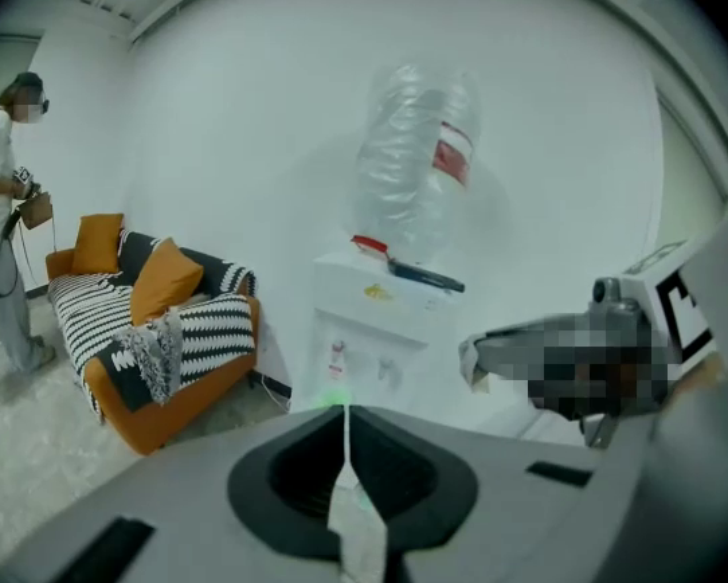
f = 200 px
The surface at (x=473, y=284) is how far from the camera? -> 63.2 centimetres
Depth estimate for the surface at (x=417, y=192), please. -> 35.9 centimetres
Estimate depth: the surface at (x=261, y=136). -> 63.5 centimetres
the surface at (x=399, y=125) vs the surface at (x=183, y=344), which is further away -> the surface at (x=183, y=344)
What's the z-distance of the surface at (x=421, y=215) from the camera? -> 37.6 centimetres
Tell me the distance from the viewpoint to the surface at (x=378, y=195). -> 37.9 centimetres
